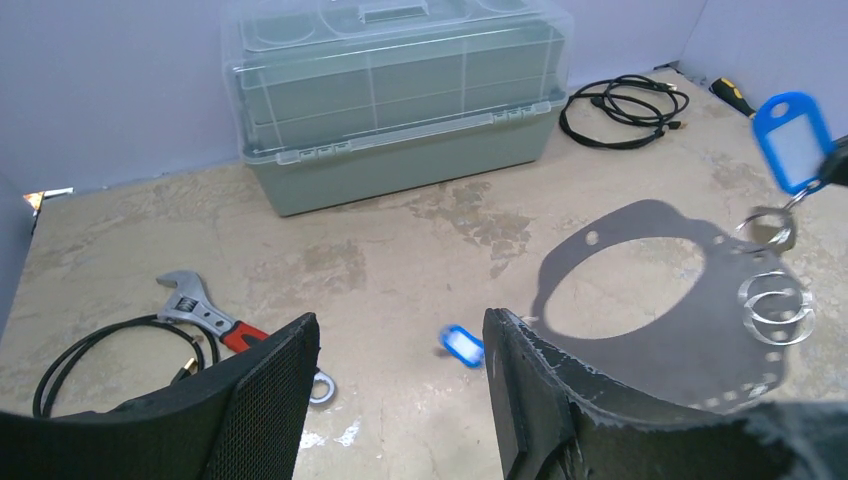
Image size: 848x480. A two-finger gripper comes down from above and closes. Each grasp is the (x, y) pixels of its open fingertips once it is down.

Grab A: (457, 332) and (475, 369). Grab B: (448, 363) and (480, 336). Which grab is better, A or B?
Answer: B

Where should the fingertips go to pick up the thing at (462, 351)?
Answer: [[446, 363], [479, 333]]

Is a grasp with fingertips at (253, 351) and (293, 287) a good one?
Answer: No

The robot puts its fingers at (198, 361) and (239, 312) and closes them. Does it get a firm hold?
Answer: Yes

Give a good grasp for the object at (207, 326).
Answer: [[189, 351], [238, 304]]

